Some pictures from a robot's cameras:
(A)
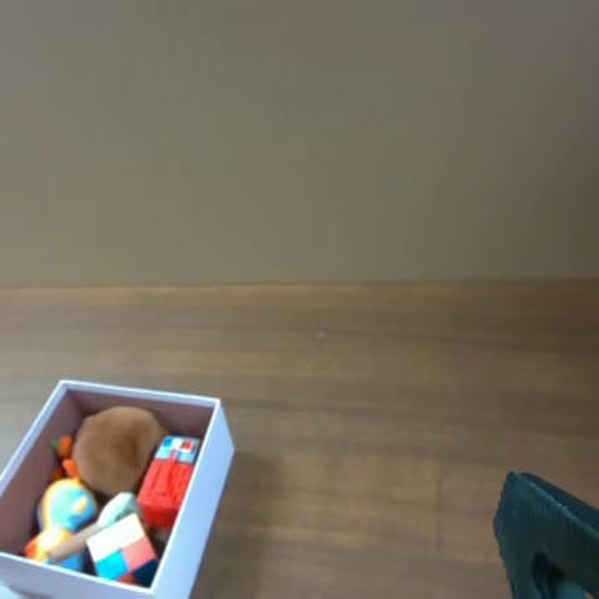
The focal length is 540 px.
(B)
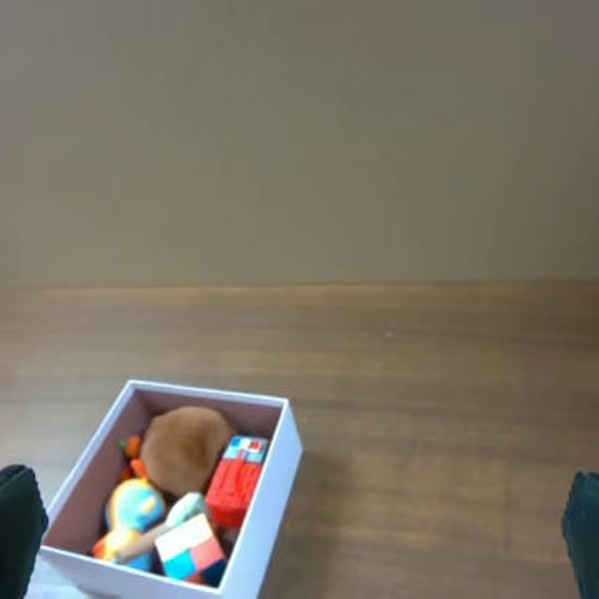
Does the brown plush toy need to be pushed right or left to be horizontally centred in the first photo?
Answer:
Right.
